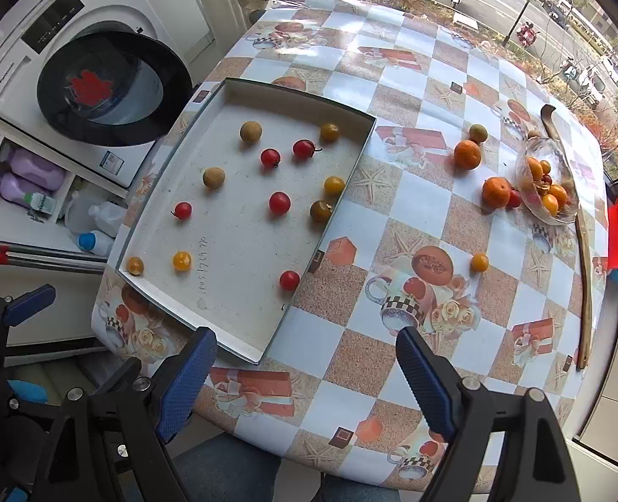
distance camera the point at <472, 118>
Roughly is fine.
approx. 29 cm
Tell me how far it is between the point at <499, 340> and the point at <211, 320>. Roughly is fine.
approx. 34 cm
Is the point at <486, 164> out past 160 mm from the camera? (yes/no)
yes
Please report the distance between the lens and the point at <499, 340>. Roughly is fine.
approx. 24 cm
